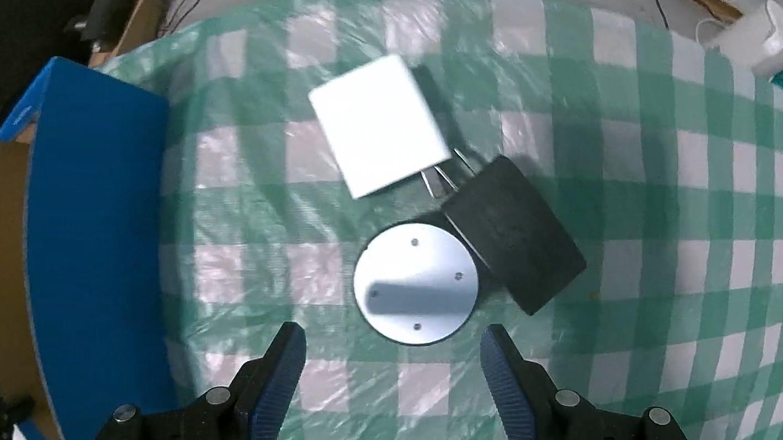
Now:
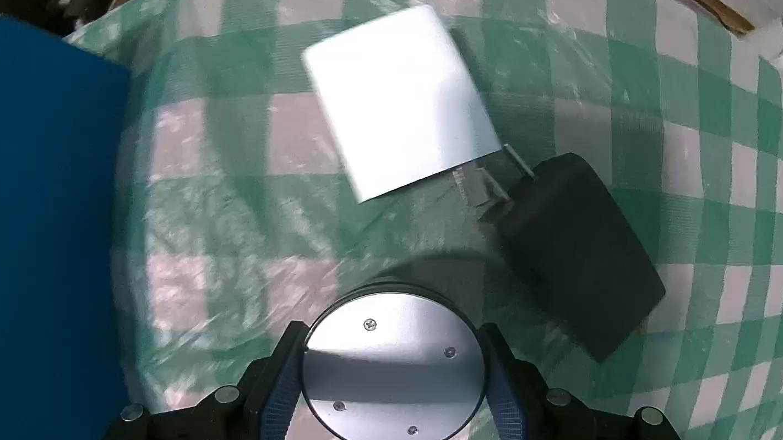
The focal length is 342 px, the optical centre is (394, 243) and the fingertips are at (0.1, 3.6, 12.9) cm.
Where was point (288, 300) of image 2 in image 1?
[306, 274]
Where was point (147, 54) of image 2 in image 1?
[182, 87]
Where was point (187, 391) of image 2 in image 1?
[225, 353]
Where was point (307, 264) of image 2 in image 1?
[319, 247]
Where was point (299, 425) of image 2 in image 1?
[313, 379]
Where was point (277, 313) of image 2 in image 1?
[298, 284]
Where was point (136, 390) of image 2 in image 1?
[178, 357]
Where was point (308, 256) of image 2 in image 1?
[320, 241]
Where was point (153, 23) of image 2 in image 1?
[184, 61]
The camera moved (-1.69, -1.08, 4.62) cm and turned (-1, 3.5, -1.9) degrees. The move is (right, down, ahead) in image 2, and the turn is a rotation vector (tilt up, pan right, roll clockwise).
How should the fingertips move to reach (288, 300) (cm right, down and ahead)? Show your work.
Match in image 1: (306, 274)
Lens distortion: small
Without the rotation = (306, 274) rotated by (1, -3.5, 1.9) degrees = (283, 265)
Parallax in y = 265 − 300 = -35 px
Pixels from centre = 265 − 243 = 22 px
Depth = (focal length × move down − pixels from centre × move ahead) ÷ parallax = (342 × (-1.08) − 22 × 4.62) ÷ (-35) = (-369.36 − 101.64) ÷ (-35) = -471 ÷ (-35) = 13.5 cm
Right of the camera ≈ -4.3 cm
Down from the camera ≈ 2.4 cm
From the fingertips = (right, down, depth) − fingertips = (-4.3, 2.4, 13.5) − (0.1, 3.6, 12.9) = (-4.4, -1.2, 0.6) cm
Between the fingers? maybe
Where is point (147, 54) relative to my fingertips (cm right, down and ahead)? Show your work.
Match in image 1: (182, 87)
Lens distortion: too large to triangulate
Depth by eye ≈ 13.8 cm
Right of the camera ≈ -14.6 cm
Down from the camera ≈ -11.1 cm
From the fingertips = (right, down, depth) − fingertips = (-14.6, -11.1, 13.8) − (0.1, 3.6, 12.9) = (-14.7, -14.7, 0.9) cm
Between the fingers? no
